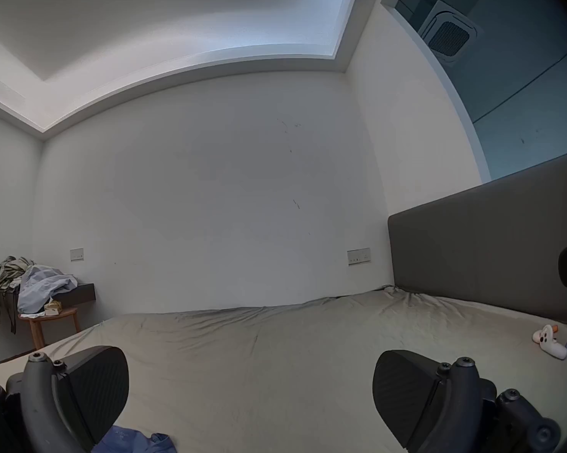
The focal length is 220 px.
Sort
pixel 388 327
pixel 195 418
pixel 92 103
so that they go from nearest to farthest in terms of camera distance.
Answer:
pixel 195 418
pixel 388 327
pixel 92 103

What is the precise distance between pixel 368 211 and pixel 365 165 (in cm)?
35.3

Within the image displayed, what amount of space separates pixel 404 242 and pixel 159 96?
87.65 inches

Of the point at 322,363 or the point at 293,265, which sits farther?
the point at 293,265

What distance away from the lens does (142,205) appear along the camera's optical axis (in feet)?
4.437

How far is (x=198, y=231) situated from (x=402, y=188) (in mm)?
1385

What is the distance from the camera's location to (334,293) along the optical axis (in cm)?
140.7

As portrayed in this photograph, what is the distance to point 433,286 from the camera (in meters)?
0.996

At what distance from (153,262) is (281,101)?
155.1 cm

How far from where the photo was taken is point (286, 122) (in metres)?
1.540

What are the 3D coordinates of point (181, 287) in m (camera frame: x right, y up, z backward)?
(-0.678, -0.408, -1.307)

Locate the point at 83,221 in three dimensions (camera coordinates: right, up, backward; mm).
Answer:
(-1621, 79, -1274)

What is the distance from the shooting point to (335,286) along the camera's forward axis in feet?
4.637

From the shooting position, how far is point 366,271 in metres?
1.447

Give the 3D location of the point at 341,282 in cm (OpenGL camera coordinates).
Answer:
(40.1, -37.4, -142.1)

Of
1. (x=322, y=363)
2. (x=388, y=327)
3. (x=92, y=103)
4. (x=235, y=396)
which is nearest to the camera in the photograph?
(x=235, y=396)

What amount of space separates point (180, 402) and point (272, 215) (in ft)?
3.899

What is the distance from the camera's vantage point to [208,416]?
332 mm

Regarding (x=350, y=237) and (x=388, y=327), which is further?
(x=350, y=237)

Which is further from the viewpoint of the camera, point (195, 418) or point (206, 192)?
point (206, 192)

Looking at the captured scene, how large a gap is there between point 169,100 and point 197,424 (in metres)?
2.066

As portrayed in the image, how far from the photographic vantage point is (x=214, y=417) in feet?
1.085

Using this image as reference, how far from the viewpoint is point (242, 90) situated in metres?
1.554
